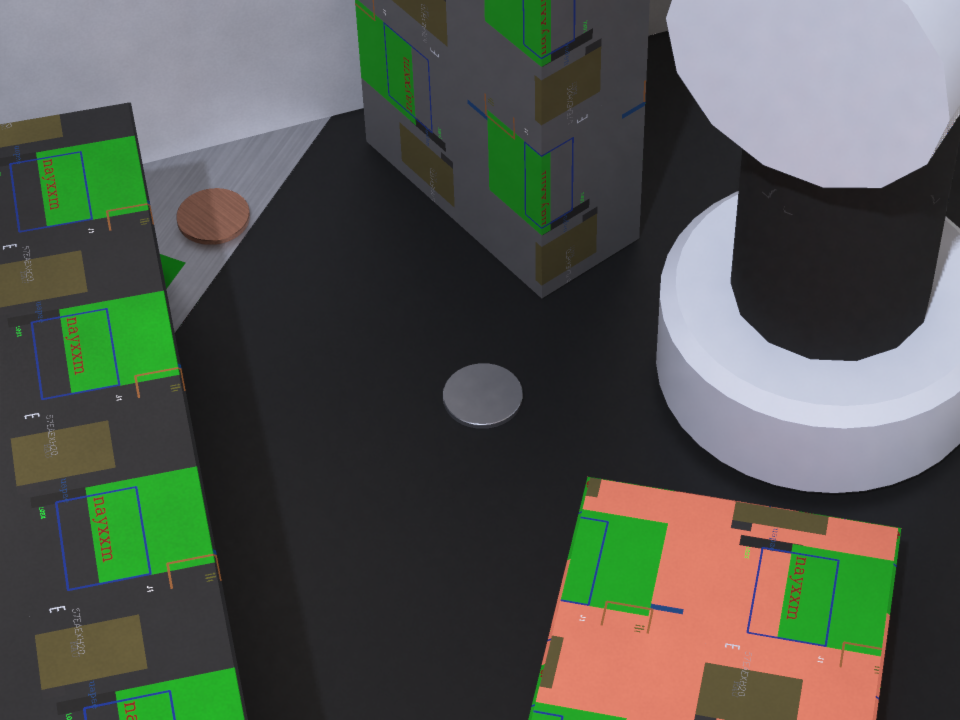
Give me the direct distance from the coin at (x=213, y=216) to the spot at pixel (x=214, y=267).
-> 1.9 centimetres
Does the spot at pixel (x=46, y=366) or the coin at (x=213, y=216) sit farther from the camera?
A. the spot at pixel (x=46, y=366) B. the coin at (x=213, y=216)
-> B
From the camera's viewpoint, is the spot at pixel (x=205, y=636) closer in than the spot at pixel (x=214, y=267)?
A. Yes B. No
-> A
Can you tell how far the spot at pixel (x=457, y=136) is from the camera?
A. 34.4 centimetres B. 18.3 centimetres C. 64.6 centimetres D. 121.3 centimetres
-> C
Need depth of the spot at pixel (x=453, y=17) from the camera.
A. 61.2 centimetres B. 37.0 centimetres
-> A
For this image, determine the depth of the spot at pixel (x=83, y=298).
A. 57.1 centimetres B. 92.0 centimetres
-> A
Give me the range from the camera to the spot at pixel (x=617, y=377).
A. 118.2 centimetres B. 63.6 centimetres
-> B
